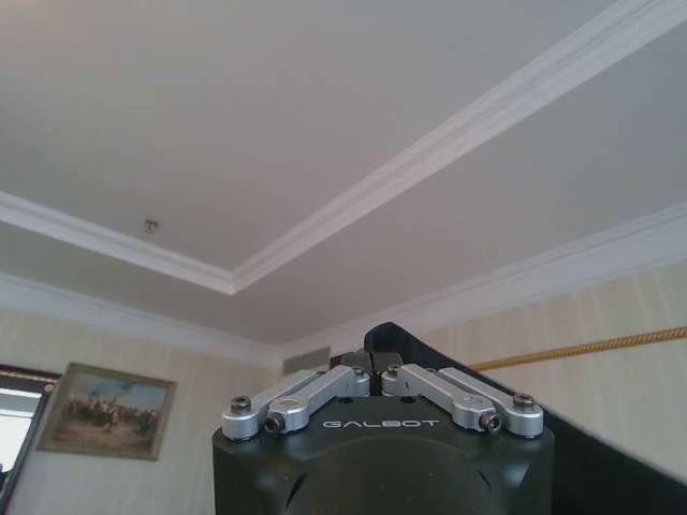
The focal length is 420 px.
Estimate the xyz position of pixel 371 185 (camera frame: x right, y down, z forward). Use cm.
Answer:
(12.1, -35.6, 192.8)

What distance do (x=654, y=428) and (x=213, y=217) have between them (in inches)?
88.88

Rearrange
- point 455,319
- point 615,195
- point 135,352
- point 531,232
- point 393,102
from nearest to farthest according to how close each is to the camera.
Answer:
1. point 393,102
2. point 615,195
3. point 531,232
4. point 455,319
5. point 135,352

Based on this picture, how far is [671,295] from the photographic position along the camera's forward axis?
1.775m

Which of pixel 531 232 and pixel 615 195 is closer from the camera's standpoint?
pixel 615 195

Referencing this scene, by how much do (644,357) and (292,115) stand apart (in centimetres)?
176.6

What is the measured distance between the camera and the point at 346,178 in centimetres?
196.9

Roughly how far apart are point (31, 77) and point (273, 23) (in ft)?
3.181

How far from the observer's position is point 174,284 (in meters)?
2.929

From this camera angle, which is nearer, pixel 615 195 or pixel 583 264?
pixel 615 195

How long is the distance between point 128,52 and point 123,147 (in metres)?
0.552

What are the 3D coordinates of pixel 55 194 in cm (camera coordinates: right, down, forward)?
(-154.7, -36.5, 223.7)

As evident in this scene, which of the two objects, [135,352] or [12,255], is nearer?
[12,255]

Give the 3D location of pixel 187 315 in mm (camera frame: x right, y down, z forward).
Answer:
(-1308, 438, 3497)

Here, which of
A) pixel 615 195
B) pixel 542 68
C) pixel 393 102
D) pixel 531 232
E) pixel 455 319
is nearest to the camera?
pixel 542 68

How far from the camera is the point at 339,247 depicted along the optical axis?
7.609 ft

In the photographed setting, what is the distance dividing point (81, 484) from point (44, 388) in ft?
2.317

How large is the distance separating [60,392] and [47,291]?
74.2 centimetres

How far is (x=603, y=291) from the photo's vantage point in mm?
1998

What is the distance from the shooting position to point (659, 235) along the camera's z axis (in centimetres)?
188.2

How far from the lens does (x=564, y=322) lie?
2099 millimetres

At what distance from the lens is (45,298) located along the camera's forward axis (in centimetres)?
310.5

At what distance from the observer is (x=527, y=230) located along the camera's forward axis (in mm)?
2055
